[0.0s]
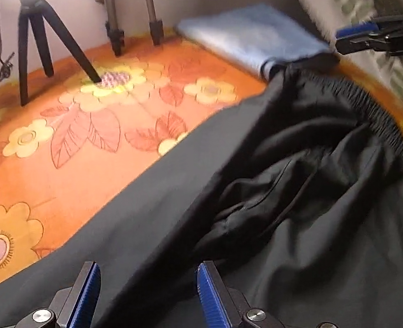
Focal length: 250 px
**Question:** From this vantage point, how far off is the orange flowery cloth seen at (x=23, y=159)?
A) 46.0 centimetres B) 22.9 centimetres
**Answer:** B

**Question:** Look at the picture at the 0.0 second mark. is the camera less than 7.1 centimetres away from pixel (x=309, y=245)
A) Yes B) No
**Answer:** B

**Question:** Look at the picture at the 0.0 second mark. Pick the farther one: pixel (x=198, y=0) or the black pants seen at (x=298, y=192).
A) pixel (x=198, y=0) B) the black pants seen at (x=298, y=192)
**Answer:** A

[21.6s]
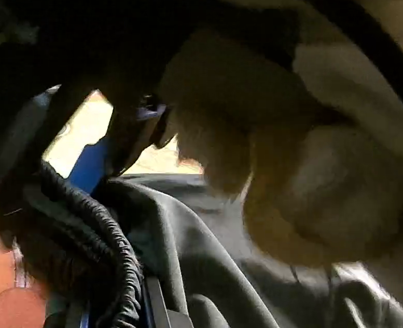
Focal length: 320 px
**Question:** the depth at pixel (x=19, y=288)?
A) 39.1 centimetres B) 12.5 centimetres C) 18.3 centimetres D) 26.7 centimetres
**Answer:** B

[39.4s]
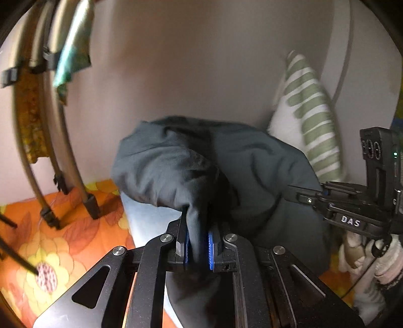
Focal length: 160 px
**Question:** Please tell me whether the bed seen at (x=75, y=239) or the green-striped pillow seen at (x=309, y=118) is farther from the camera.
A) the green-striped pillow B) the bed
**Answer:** A

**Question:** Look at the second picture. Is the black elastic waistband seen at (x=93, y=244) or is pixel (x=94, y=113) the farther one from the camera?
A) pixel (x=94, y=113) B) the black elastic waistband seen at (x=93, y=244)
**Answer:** A

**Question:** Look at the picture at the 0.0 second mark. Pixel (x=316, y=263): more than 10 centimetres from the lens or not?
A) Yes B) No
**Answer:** A

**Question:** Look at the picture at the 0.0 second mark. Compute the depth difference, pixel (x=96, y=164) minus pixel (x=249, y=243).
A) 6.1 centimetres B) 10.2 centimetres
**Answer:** A

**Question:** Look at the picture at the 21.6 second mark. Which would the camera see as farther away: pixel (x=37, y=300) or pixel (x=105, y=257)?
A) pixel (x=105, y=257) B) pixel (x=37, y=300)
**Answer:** B

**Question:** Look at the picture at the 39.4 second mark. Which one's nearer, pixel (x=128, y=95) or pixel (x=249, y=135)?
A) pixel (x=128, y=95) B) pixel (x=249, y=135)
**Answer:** B

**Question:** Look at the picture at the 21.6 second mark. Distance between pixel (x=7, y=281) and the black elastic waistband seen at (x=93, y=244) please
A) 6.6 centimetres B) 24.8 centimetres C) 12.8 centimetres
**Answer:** A

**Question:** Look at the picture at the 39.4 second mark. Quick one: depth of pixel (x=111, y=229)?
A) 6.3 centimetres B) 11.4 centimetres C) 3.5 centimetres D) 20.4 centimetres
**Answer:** D

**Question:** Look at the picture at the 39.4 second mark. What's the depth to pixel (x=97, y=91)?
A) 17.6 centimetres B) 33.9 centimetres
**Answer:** A

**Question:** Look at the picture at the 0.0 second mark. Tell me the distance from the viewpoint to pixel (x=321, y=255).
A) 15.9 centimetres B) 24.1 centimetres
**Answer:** A

